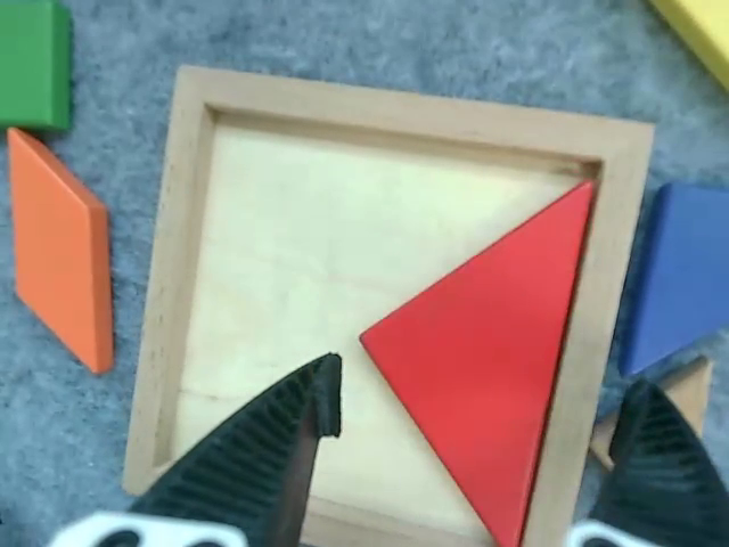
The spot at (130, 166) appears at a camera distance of 152 mm.
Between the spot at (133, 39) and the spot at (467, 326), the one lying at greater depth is the spot at (133, 39).
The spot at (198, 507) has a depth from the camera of 78 mm.
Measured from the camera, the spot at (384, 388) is 139 mm away.
